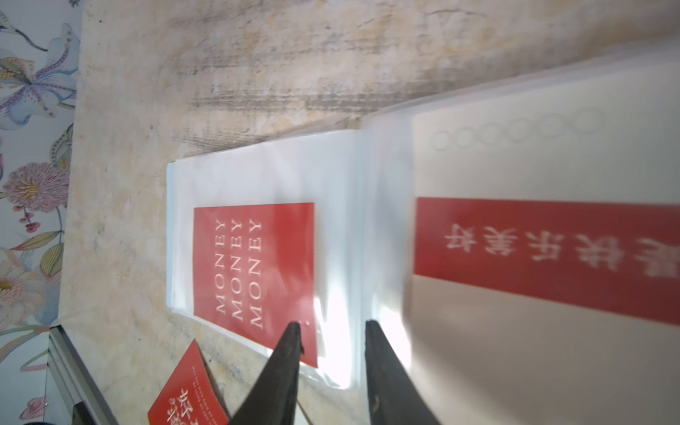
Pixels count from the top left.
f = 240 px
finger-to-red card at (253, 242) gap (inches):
3.6
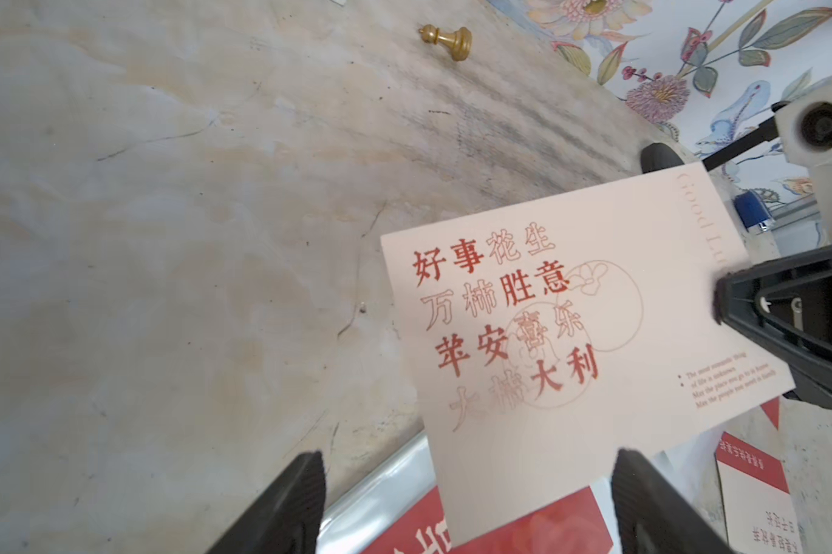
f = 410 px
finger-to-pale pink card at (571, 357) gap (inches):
2.1
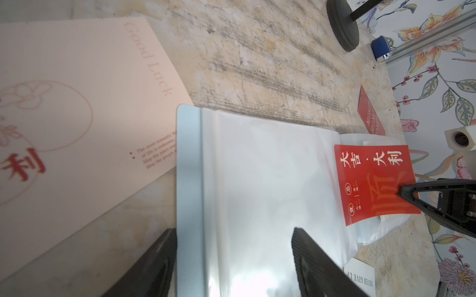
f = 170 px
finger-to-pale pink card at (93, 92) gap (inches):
4.3
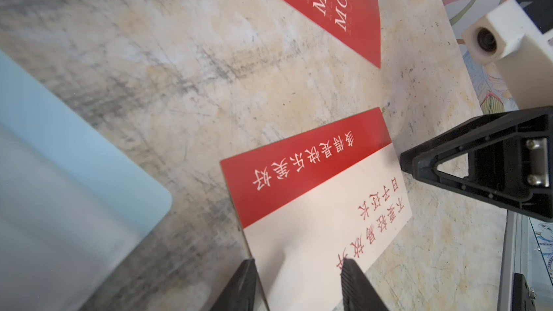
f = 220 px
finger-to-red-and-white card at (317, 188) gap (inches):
1.8
